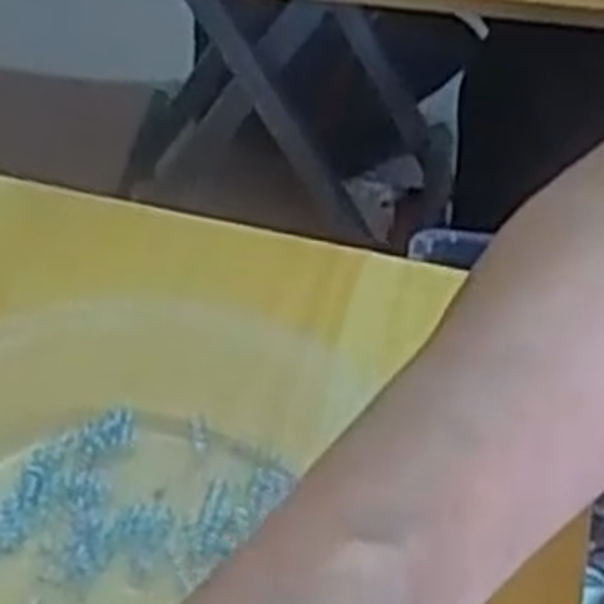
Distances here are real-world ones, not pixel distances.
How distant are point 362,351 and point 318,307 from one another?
0.03m

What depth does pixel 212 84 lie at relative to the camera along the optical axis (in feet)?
4.25

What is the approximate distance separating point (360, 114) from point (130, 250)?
78.1 cm

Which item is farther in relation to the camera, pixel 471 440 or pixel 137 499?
pixel 137 499

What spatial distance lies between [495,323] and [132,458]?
0.18m

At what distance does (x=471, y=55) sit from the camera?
4.155 feet

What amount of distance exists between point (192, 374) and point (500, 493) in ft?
0.60

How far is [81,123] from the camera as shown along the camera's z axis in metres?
1.61

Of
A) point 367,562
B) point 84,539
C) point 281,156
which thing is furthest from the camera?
point 281,156

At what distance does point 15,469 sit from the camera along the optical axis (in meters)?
0.46

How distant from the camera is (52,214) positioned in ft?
1.92

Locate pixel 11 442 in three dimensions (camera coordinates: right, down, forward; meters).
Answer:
(-0.106, 0.051, 0.478)

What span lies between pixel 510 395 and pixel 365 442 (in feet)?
0.14

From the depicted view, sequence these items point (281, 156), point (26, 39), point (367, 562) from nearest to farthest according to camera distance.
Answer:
1. point (367, 562)
2. point (281, 156)
3. point (26, 39)

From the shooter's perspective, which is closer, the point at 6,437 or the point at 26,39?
the point at 6,437

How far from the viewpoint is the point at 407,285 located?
1.857 feet

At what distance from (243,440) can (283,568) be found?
22.0 centimetres

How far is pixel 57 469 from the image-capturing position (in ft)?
1.51

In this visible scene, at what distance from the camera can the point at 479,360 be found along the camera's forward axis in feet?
1.05

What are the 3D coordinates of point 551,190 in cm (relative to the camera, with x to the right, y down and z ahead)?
(7.4, -3.3, 37.8)

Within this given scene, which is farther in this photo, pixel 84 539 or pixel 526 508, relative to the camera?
pixel 84 539

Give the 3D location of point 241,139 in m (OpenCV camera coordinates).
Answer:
(-0.051, -0.137, 1.076)

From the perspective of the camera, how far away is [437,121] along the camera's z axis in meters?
1.36
